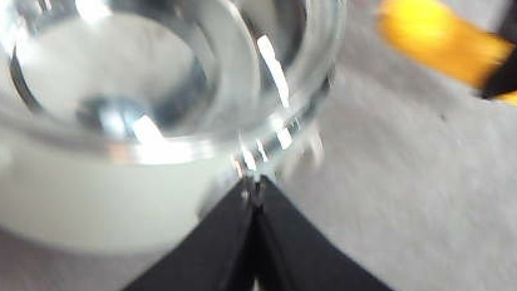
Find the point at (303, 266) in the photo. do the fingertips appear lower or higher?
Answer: In the photo, the fingertips appear higher than the point at (303, 266).
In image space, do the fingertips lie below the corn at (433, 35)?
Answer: Yes.
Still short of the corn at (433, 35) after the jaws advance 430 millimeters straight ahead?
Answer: no
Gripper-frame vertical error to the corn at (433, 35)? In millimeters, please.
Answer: Move 37 millimeters down.
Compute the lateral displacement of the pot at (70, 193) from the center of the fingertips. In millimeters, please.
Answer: It comes to 86 millimeters to the left.
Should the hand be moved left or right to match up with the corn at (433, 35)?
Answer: Right for the corn at (433, 35).
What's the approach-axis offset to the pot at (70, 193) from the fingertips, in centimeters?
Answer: 11.7 centimeters or so.
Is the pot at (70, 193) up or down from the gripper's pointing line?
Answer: Go down.
